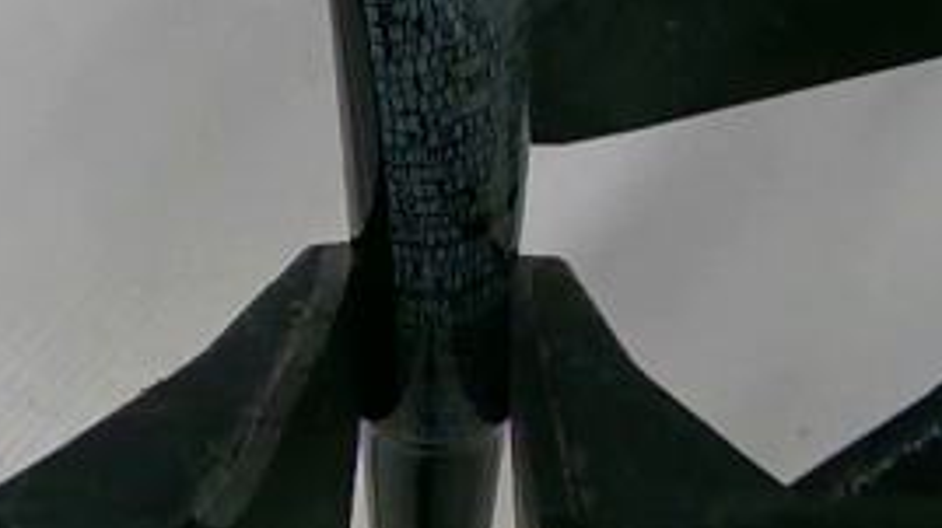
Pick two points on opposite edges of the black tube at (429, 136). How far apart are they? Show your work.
Real span ≈ 1.7 cm
Endpoints: (341, 136), (527, 136)
Span in pixels = 527 − 341 = 186 px
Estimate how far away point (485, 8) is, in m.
0.110
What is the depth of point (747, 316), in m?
0.447
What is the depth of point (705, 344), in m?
0.441
